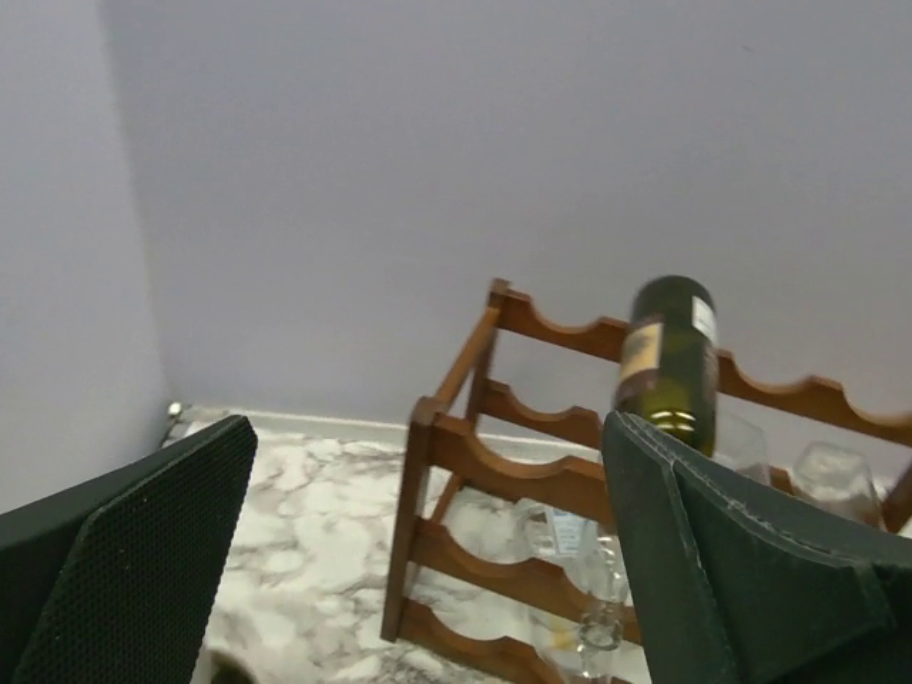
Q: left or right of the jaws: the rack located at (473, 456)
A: right
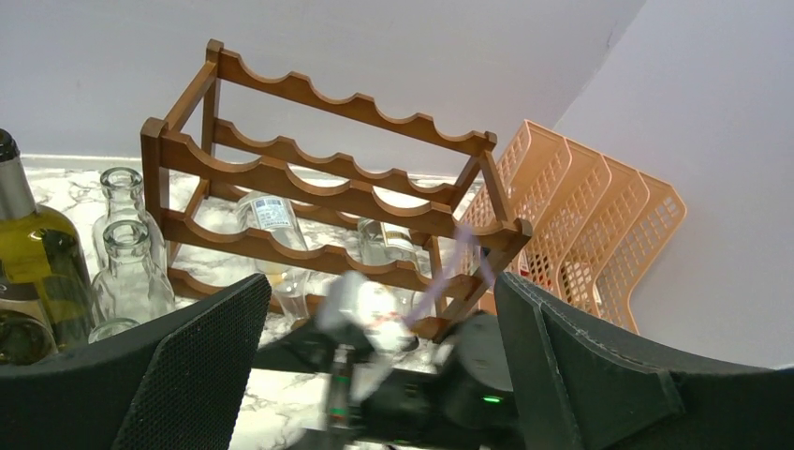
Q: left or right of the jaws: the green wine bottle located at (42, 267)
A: left
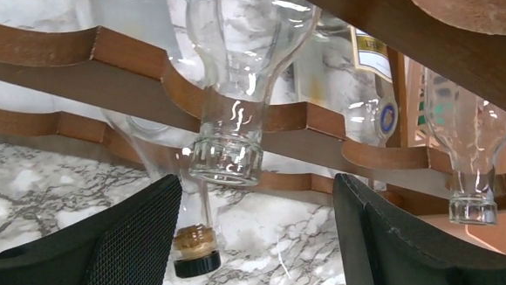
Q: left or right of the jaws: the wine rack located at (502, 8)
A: right
